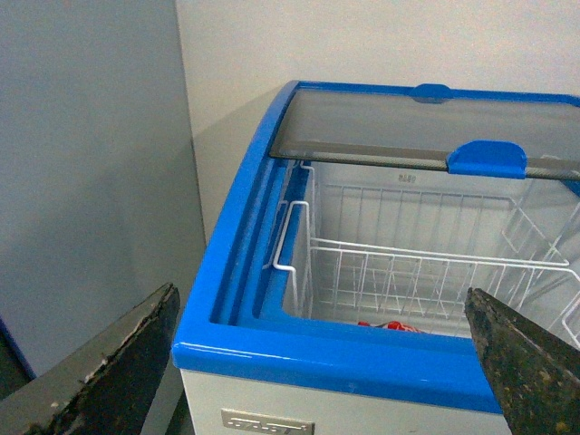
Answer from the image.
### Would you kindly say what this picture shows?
It shows a nearly empty chest freezer with a blue rim and white wire baskets, seen between two dark gripper fingers.

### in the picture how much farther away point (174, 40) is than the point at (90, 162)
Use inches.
7.6

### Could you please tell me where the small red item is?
The small red item is inside the blue-rimmed freezer, near the bottom.

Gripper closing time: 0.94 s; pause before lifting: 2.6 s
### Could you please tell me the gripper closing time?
0.94 s

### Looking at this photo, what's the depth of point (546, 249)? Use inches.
23.2

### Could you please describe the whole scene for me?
A white chest freezer with a bright blue rim and a sliding glass lid stands against a pale wall, with a large grey surface to its left. Inside are white wire baskets, and a small red item can be seen near the bottom. Two dark, textured gripper fingers reach in from the lower corners of the view.

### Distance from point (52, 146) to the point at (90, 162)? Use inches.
2.6

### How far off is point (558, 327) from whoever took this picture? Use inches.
20.5

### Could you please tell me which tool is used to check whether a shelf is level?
A spirit level

